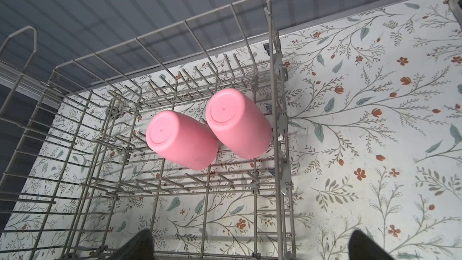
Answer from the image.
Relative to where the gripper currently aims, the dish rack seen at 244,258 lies 8 mm to the left and 230 mm down.
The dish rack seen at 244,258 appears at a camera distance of 315 mm.
